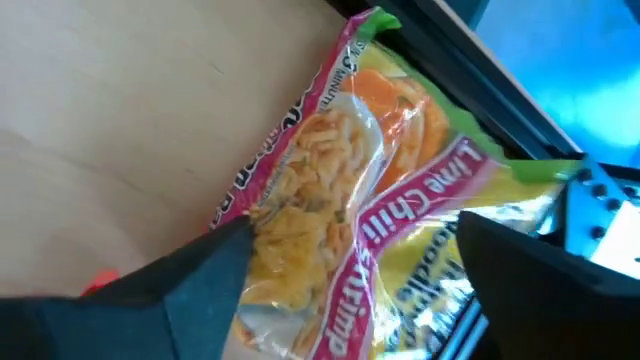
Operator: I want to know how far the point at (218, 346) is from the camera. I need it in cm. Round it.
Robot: About 8 cm
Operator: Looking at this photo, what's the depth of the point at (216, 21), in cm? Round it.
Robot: About 11 cm
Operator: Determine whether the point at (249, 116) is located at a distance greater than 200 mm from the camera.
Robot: No
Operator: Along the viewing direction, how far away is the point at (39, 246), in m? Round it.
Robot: About 0.10 m
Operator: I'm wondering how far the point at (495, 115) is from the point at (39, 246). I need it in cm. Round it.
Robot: About 19 cm
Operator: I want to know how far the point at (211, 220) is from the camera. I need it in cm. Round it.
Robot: About 12 cm
